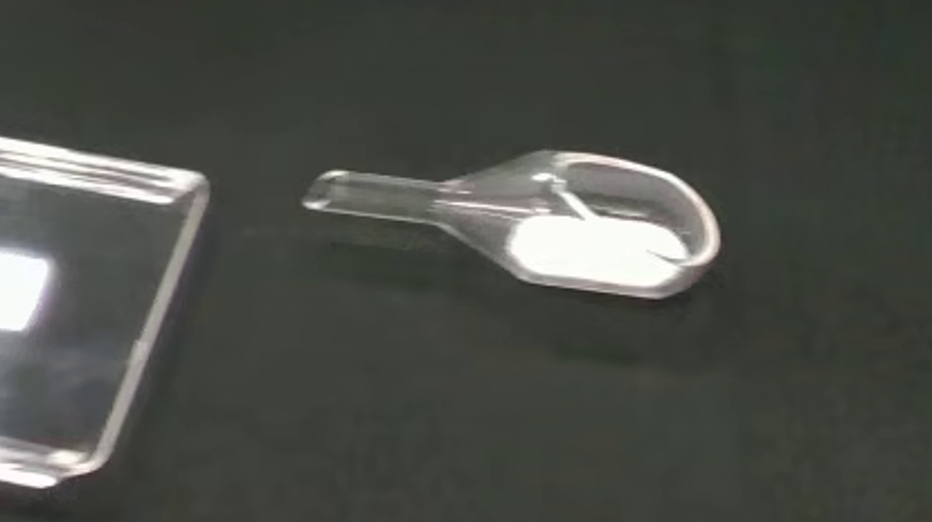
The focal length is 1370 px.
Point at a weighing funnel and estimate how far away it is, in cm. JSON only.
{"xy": [579, 223], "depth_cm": 35.8}
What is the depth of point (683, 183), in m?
0.368
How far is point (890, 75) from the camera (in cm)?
42.8
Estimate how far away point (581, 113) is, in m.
0.411
